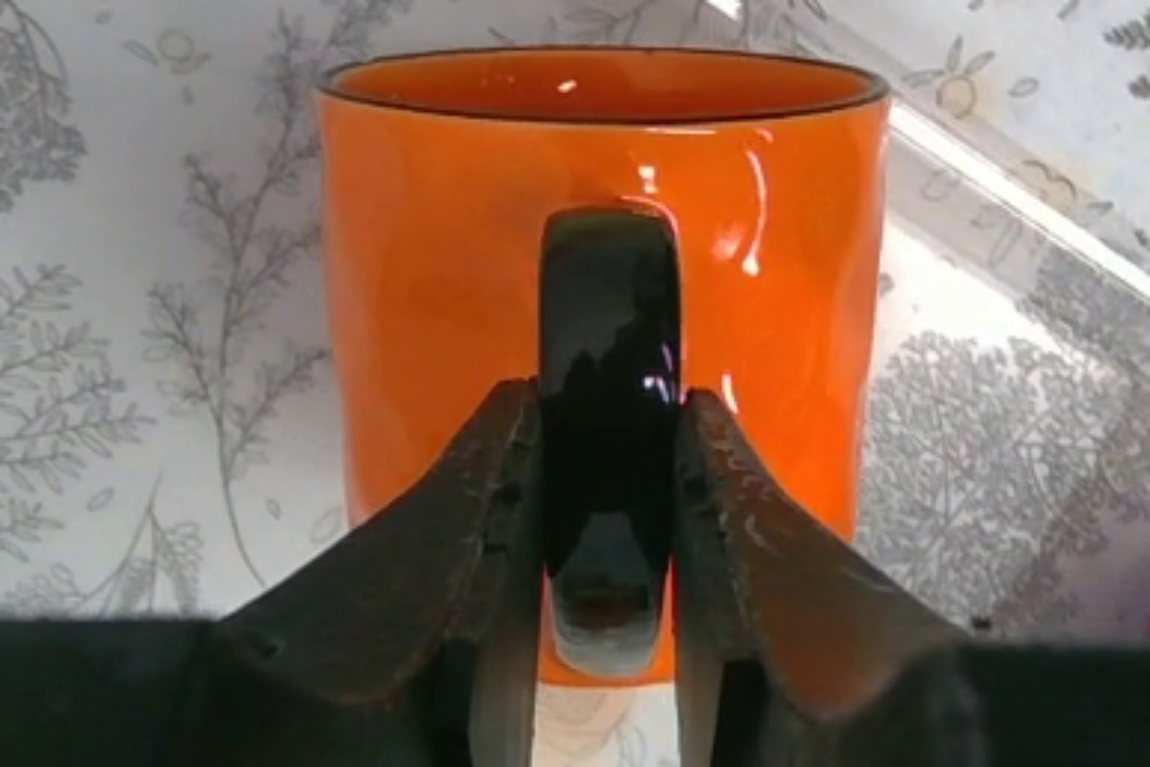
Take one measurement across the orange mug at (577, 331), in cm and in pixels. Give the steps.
Physical size ≈ 7.7 cm
Endpoints: (334, 331), (872, 331)
Size in the image = 872 - 334 = 538 px
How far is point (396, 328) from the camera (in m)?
0.173
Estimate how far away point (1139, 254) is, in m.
0.271
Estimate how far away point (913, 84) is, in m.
0.260
